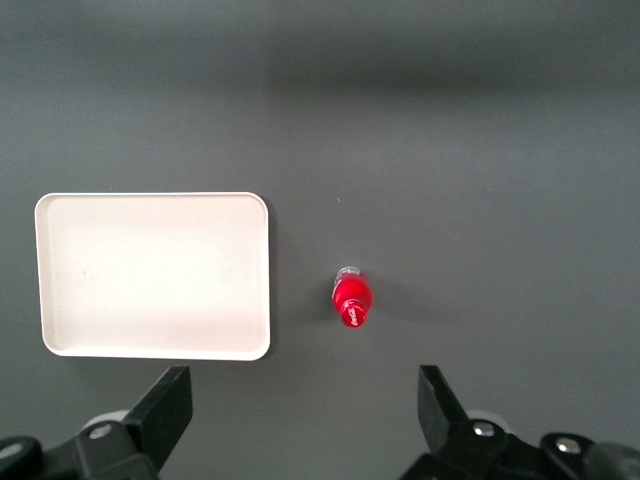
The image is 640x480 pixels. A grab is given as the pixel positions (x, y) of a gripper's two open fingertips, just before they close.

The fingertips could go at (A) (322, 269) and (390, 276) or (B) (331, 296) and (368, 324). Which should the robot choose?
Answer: B

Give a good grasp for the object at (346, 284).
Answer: [[337, 279], [368, 335]]

